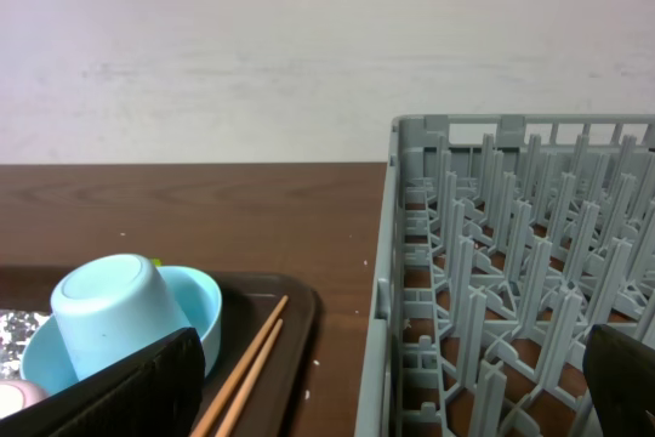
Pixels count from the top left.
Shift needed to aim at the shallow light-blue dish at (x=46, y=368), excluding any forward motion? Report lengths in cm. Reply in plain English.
Needs 21.7 cm to the left and 12.1 cm down to point at the shallow light-blue dish.
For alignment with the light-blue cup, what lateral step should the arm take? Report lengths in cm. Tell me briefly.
Looks like 15.5 cm to the left.
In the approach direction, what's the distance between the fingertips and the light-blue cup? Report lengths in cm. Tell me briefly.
11.8 cm ahead.
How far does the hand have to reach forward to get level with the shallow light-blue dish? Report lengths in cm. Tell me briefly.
About 11.4 cm along the axis.
